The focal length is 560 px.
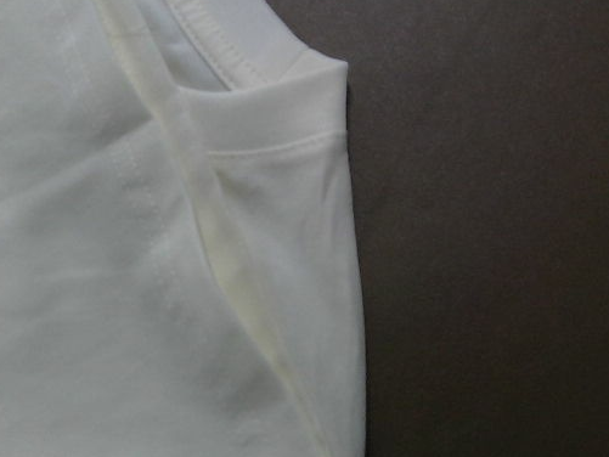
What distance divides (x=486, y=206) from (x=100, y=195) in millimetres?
121

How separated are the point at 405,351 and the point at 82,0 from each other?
0.159 m

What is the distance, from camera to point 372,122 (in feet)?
0.576

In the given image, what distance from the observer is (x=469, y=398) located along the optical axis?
160 millimetres

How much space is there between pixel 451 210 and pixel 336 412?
6.8 centimetres

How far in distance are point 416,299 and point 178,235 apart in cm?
7.6

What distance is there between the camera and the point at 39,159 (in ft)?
0.613

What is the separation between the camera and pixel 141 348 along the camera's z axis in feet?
0.566

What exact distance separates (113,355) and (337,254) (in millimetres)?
75

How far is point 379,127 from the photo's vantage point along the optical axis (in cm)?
17.5

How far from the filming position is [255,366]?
0.548 feet

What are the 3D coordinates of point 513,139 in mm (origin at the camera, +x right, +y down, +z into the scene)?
(63, -27, 169)

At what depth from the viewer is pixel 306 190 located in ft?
0.566

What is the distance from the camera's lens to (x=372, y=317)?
167 mm

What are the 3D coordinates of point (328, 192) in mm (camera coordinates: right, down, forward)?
(7, -11, 171)

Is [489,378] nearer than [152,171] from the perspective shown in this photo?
Yes

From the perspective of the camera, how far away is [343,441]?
0.160 meters

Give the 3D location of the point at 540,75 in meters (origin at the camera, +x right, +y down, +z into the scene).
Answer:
(0.072, -0.047, 0.172)

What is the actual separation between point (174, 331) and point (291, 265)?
4.1cm
